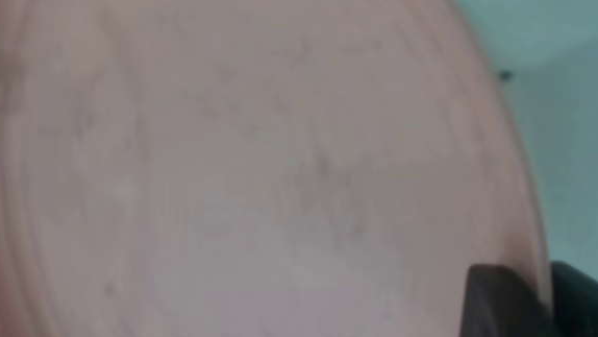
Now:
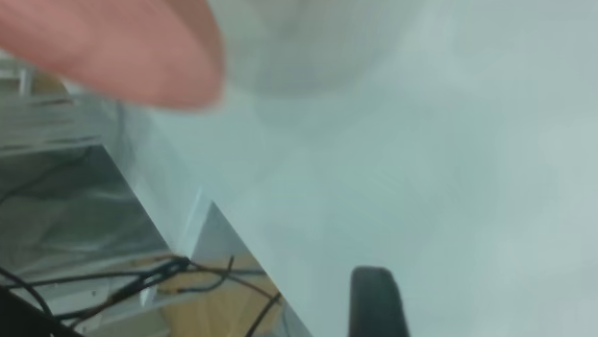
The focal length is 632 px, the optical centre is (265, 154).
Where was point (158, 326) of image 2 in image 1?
out of view
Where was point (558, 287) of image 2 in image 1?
out of view
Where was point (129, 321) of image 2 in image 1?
out of view
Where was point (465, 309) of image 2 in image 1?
out of view
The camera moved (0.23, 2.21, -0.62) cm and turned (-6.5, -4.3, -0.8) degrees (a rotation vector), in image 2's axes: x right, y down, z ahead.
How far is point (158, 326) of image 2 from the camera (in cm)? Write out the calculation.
In image 1: out of view, so can't triangulate
Depth: about 263.6 cm
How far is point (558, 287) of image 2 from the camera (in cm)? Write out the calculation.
In image 1: out of view, so can't triangulate
Depth: about 24.2 cm
